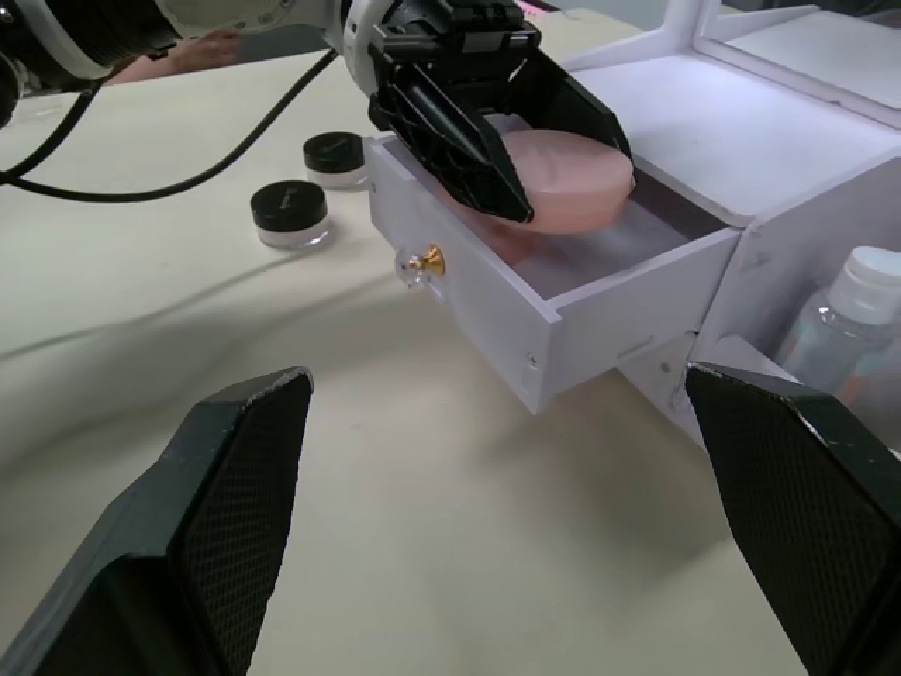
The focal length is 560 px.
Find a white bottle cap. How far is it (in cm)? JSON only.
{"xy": [865, 295], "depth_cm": 19.0}
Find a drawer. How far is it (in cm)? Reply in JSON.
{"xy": [599, 299], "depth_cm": 17.7}
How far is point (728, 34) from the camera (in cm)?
34.2
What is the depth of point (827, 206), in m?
0.21
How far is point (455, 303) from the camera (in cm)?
22.3
